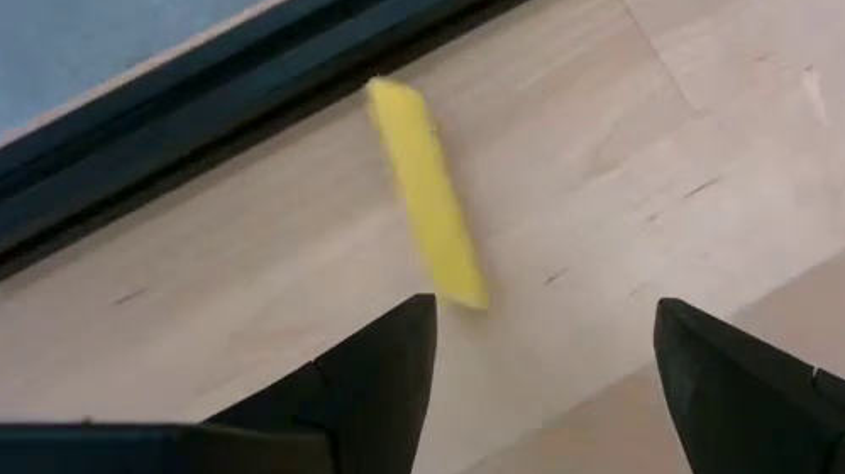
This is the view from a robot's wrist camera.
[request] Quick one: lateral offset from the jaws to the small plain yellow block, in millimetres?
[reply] 27 millimeters left, roughly.
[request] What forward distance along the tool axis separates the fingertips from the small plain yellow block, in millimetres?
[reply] Looks like 39 millimeters.
